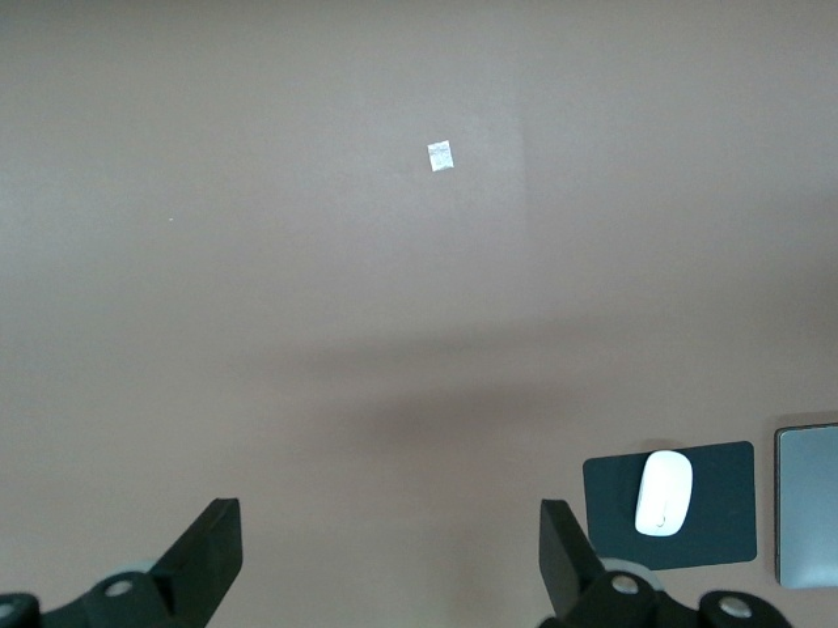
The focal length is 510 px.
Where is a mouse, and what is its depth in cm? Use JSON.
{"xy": [664, 496], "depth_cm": 62.2}
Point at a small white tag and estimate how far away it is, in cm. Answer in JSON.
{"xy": [437, 151], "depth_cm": 56.9}
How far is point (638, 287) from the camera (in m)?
0.589
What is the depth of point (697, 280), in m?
0.585
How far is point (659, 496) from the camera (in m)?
0.623
